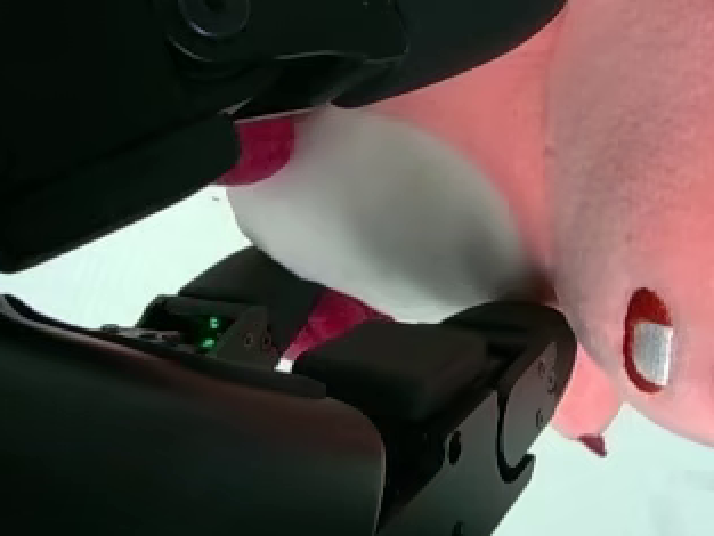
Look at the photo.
Operator: Out of the point at (683,505) and the point at (651,124), which is closer in?
Robot: Pretty sure it's the point at (651,124).
Operator: Is the camera more than 0.04m away from the point at (108,112)? Write 1 for yes and 0 for no.
Robot: 1
Operator: From the camera, how far is the point at (176,240)?
Robot: Maybe 0.328m.
